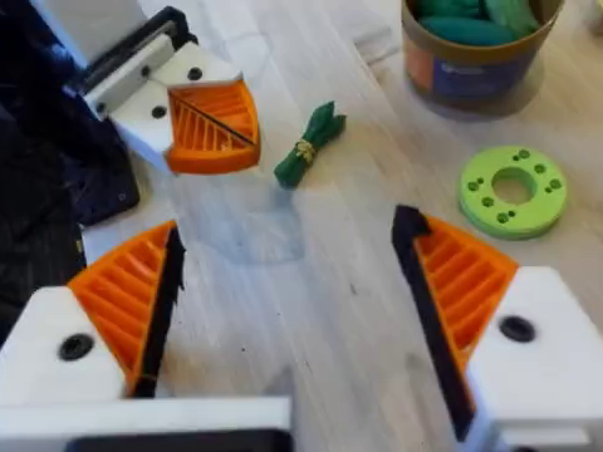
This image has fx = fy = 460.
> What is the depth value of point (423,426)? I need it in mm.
The depth is 370 millimeters.
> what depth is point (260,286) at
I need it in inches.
About 17.3 inches from the camera.
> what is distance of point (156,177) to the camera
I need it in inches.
Roughly 20.4 inches.
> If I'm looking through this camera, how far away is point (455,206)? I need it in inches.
Somewhere near 17.8 inches.
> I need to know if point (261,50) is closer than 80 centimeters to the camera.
yes
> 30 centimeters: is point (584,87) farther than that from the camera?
yes
